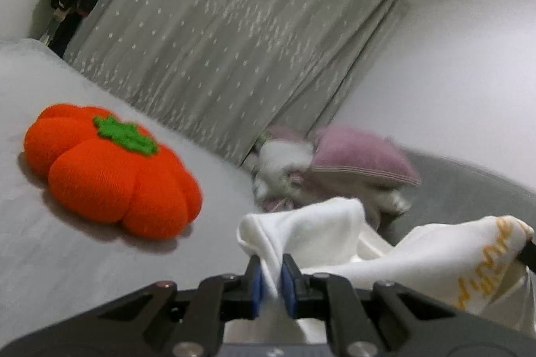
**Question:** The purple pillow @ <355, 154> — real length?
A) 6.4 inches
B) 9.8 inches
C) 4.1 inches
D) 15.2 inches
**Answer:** D)

